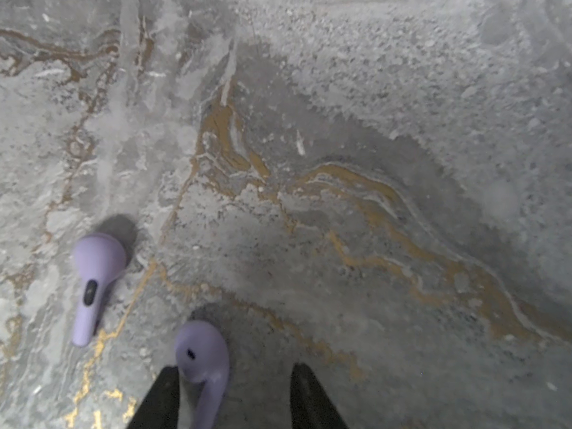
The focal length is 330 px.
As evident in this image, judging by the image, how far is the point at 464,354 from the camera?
0.375ft

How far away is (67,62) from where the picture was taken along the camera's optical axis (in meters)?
0.105

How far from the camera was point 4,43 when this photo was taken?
0.103 m

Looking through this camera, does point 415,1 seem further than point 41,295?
Yes

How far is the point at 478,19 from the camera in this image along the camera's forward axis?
0.124 m

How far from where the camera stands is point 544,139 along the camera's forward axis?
0.123m

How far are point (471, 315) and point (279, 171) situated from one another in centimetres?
7.5

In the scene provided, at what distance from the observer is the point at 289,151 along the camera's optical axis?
11.3 centimetres

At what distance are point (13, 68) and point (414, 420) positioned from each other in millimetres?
175

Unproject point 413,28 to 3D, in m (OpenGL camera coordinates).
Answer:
(0.044, 0.062, -0.121)

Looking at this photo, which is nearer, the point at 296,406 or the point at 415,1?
the point at 296,406

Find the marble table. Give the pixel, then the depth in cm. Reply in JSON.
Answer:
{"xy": [443, 117], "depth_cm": 12.0}

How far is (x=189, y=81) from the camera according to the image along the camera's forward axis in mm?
110

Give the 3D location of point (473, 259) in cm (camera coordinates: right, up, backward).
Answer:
(6.0, -1.3, -11.7)

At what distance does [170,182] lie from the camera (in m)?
0.107

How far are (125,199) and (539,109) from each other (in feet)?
0.473
